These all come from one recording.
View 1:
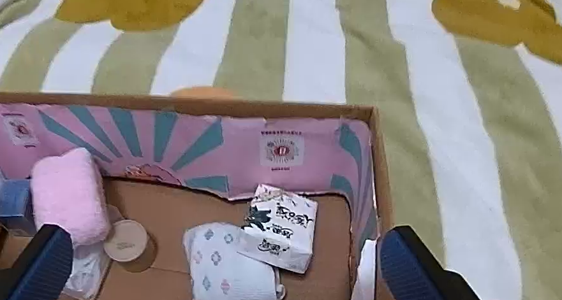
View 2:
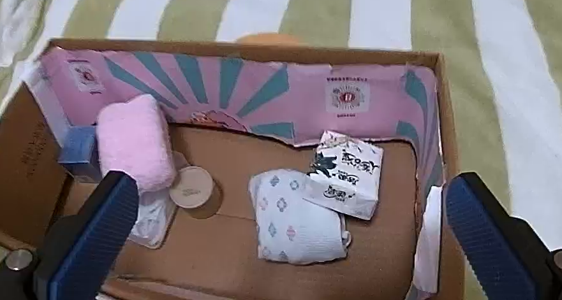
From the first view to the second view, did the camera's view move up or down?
Down
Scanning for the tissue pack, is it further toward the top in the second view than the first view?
Yes
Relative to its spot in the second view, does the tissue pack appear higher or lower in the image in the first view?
Lower
